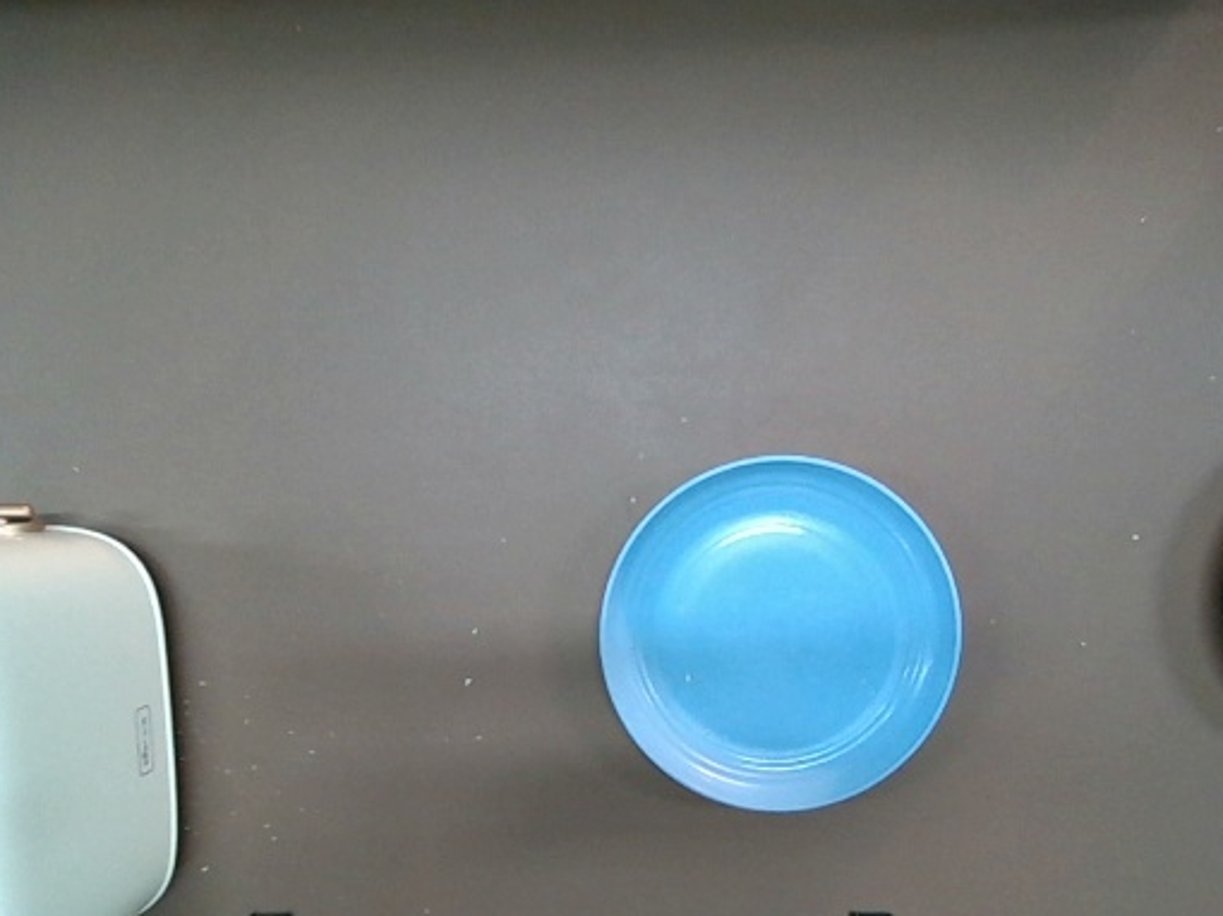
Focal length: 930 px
Operator: Can the hand, opened 50 centimeters, get around the round blue plate? (Y/N)
Robot: Y
Operator: How far away from the viewer does the round blue plate sit (centimeters)? Use a full sentence.
Robot: Seen from the camera, the round blue plate lies at a depth of 52.8 centimeters.
